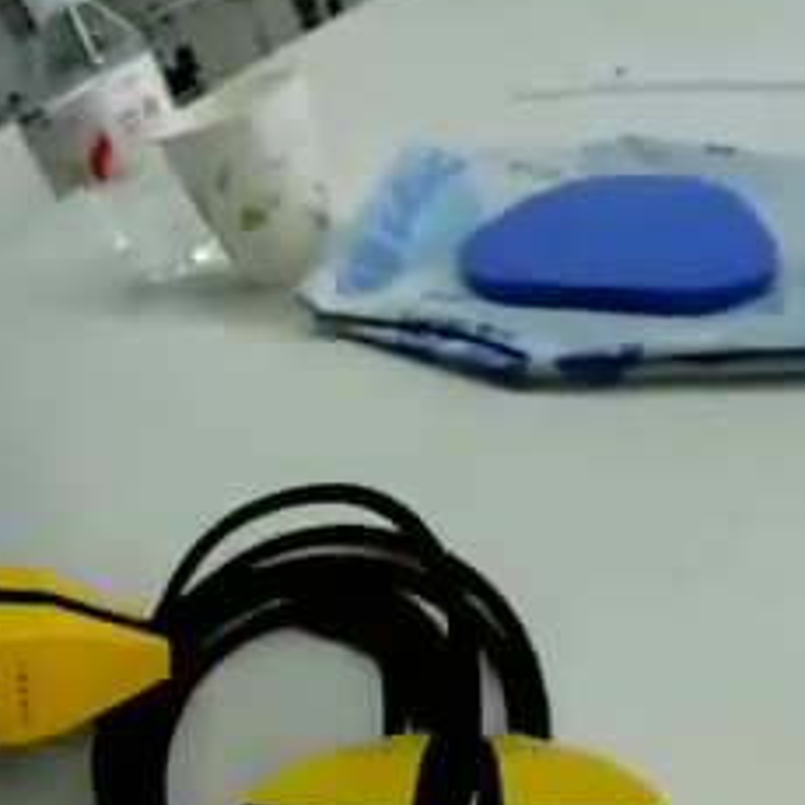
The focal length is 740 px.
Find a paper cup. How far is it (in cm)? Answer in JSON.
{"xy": [239, 145], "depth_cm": 26.6}
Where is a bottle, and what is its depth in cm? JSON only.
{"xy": [99, 103], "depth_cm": 29.7}
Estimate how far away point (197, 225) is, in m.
0.352
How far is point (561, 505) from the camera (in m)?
0.178
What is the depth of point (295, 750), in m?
0.149
